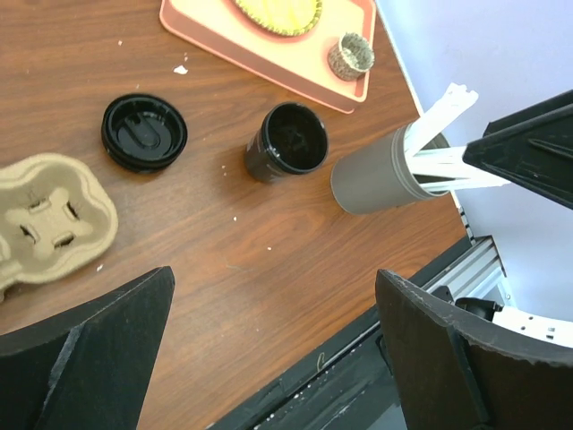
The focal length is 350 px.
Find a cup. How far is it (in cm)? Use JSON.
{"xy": [289, 145], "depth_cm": 47.3}
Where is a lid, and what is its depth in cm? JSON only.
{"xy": [144, 130], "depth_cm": 40.6}
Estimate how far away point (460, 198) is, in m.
0.79
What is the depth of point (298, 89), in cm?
56.0
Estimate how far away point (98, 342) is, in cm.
8.9
